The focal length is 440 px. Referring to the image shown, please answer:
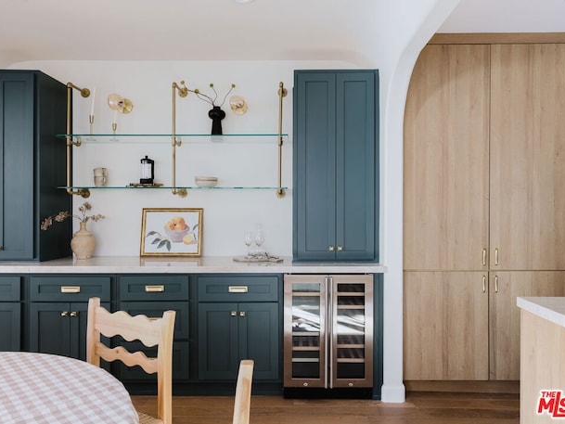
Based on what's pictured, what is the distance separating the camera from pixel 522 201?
3125 mm

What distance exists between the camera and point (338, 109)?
10.5ft

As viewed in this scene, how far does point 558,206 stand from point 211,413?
282 centimetres

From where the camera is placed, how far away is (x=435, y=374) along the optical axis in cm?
317

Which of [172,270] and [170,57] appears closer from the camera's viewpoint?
[172,270]

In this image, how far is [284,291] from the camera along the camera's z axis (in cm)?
306

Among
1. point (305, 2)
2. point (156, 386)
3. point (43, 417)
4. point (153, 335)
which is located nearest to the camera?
point (43, 417)

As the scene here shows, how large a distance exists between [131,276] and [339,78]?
2057mm

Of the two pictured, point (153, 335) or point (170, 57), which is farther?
point (170, 57)

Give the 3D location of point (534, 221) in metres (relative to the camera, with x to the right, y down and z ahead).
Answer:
(1.82, 0.07, 3.12)

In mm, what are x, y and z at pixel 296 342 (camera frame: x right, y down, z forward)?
(98, 919, 3067)

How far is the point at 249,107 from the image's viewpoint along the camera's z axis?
3.66 meters

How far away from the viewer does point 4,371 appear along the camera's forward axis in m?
1.49

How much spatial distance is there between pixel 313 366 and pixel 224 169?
1724mm

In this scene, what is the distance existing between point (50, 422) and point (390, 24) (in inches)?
107

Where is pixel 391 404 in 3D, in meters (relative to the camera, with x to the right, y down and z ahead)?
(0.76, 1.34, 3.02)

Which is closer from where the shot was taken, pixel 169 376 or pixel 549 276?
pixel 169 376

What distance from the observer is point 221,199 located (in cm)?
369

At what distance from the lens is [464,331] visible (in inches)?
124

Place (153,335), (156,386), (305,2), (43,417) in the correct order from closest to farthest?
1. (43,417)
2. (153,335)
3. (305,2)
4. (156,386)

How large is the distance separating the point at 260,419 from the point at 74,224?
2.24 metres

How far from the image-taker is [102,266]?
307cm

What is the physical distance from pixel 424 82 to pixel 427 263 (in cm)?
132
